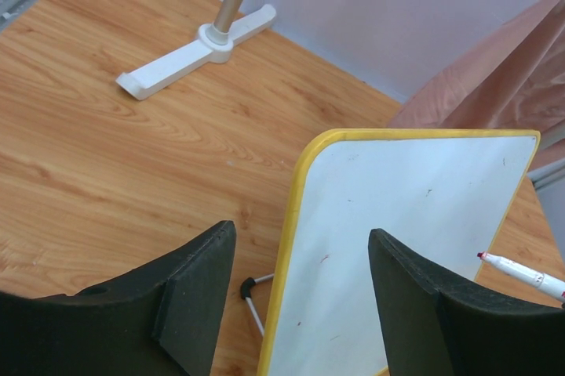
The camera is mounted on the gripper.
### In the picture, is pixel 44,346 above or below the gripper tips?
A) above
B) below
B

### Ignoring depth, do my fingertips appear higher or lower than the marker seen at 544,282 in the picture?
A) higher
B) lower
A

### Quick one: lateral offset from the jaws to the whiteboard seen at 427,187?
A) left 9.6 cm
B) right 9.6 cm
B

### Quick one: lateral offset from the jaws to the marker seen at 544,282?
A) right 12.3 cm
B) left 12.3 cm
A

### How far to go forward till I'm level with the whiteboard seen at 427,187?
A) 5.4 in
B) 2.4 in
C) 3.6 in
C

